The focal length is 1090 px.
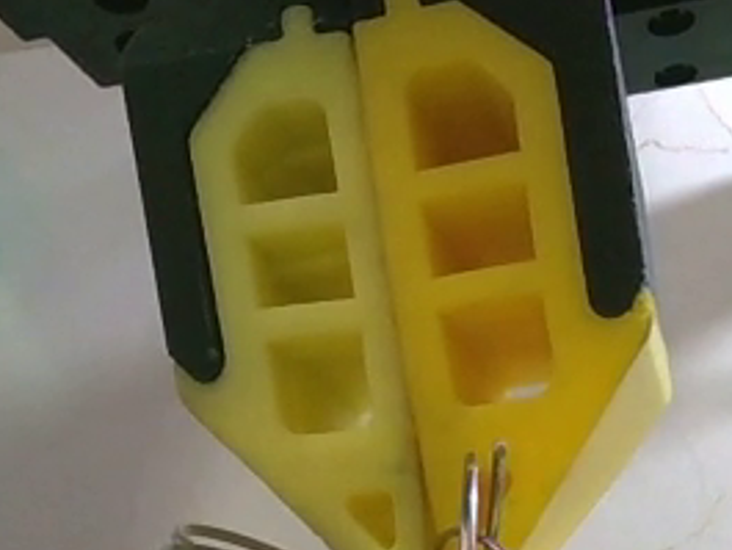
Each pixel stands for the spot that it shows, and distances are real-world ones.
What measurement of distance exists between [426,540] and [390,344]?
0.020m

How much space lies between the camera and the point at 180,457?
41.8cm

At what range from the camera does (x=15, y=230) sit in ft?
1.877

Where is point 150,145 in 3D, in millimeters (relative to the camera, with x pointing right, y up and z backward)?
(-23, 14, -119)

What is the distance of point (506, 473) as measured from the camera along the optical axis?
4.19 inches

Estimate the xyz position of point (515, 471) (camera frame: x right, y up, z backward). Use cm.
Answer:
(1.5, -1.9, -10.6)

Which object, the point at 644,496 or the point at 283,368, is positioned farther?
the point at 644,496

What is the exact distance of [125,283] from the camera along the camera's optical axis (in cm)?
51.2

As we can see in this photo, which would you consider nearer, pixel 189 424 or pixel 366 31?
pixel 366 31

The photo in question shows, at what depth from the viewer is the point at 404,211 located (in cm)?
10.8

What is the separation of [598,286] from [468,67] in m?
0.025

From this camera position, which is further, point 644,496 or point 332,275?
point 644,496

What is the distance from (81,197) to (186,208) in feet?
1.585

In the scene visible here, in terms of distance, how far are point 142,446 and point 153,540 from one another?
47 mm

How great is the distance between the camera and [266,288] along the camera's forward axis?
0.382ft

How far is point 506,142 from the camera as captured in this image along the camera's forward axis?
0.370 feet

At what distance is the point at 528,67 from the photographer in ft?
0.343

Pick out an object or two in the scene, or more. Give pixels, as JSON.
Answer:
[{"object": "small silver ring", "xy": [482, 504]}]
